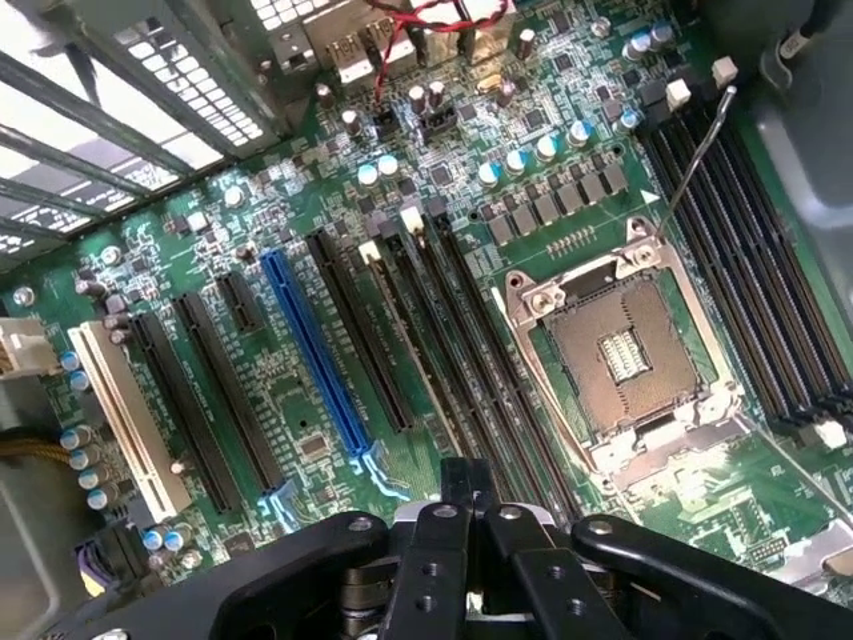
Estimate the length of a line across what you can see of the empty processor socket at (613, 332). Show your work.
Physical span ≈ 8.6 cm
Endpoints: (584, 264), (667, 458)
Span in the image = √((667 - 584)² + (458 - 264)²) = 211 px
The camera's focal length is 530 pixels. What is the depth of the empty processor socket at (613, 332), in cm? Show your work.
Depth = focal length × physical span / span in the image = 530 × 8.6 / 211 = 21.6 cm
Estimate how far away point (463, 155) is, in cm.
22.1
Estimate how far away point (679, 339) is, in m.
0.22
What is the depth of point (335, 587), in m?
0.10
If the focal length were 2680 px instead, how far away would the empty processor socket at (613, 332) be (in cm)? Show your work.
Depth = focal length × physical span / span in the image = 2680 × 8.6 / 211 = 109.2 cm
